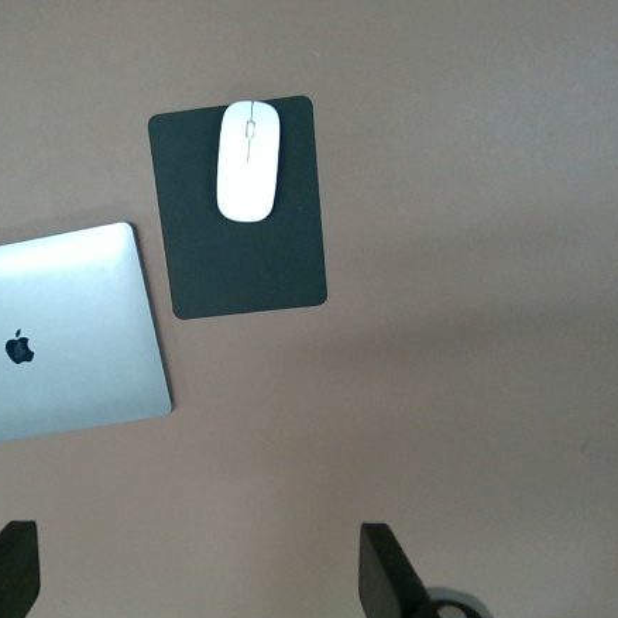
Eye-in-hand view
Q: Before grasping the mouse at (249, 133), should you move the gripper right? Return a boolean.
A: true
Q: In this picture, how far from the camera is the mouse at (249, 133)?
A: Looks like 521mm.
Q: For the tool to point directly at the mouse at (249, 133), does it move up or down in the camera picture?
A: Move the hand up.
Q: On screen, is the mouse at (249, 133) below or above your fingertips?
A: The mouse at (249, 133) appears above the fingertips in the picture.
